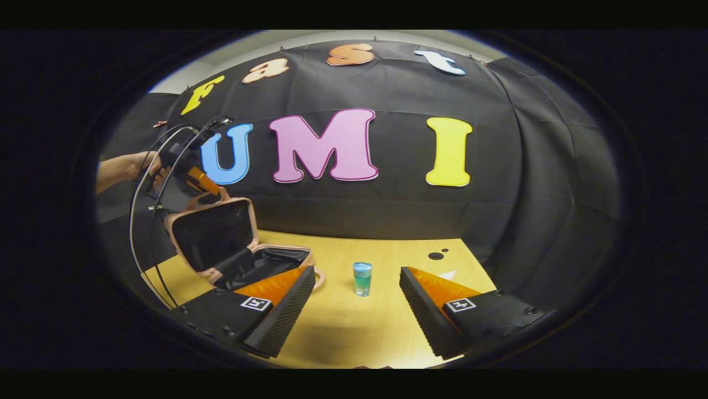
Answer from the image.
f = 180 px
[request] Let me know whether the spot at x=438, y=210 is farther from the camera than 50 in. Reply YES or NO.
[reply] NO.
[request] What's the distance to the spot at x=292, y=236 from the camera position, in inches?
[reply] 28.8 in.
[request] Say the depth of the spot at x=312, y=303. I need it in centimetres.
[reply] 35.8 cm.
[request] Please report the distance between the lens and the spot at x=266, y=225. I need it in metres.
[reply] 0.714 m.
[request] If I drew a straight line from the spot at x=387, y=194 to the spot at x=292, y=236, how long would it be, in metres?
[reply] 0.456 m.
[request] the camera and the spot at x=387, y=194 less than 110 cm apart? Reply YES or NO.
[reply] YES.
